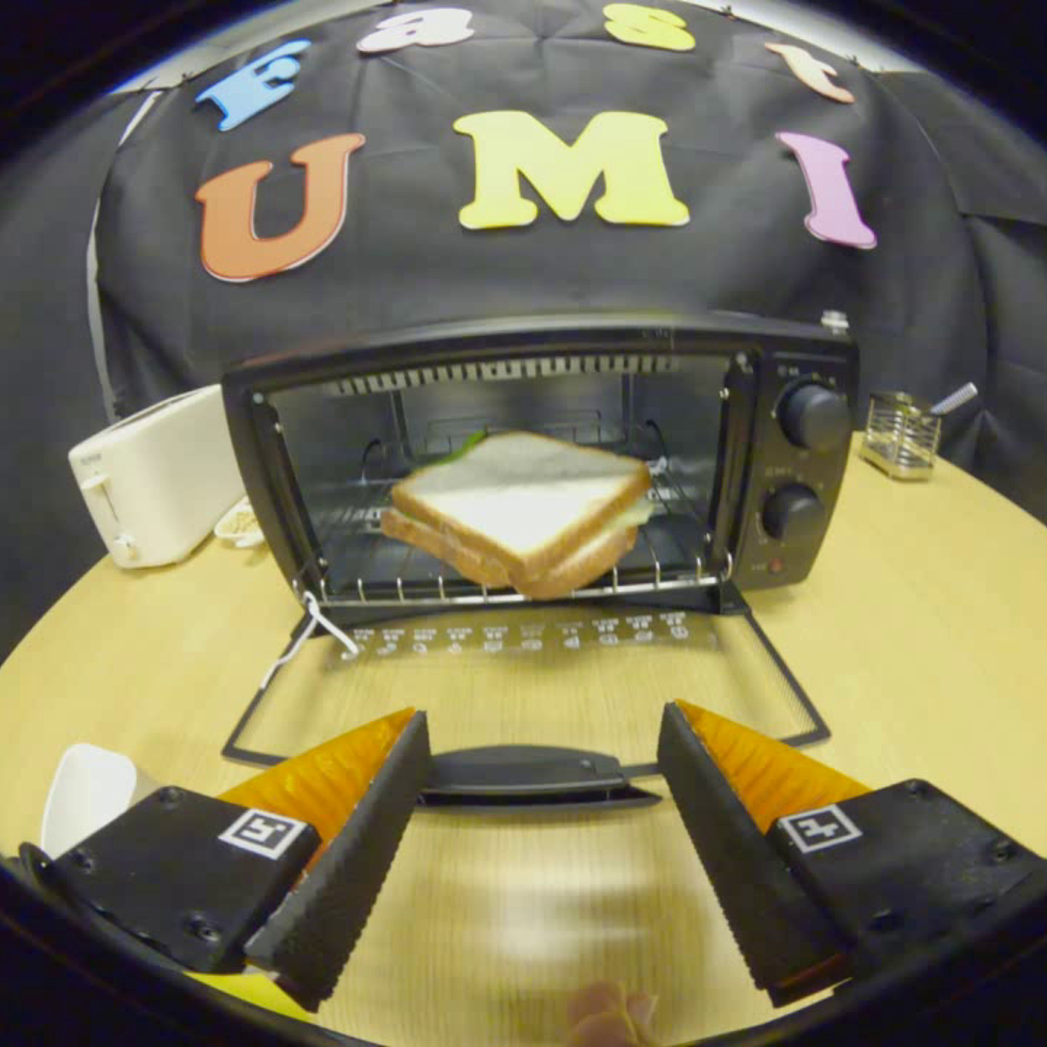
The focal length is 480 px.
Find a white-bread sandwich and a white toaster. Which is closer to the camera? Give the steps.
White-bread sandwich: pixel (518, 508), depth ≈ 22.7 cm
White toaster: pixel (154, 482), depth ≈ 32.9 cm
Depths: 22.7 < 32.9
Answer: white-bread sandwich
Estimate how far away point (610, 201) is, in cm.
52.4
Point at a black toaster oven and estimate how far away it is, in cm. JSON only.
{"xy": [793, 466], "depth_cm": 22.8}
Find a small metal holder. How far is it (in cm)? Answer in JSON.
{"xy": [900, 432], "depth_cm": 43.2}
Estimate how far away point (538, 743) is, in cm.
20.8
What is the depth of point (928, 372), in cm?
64.7
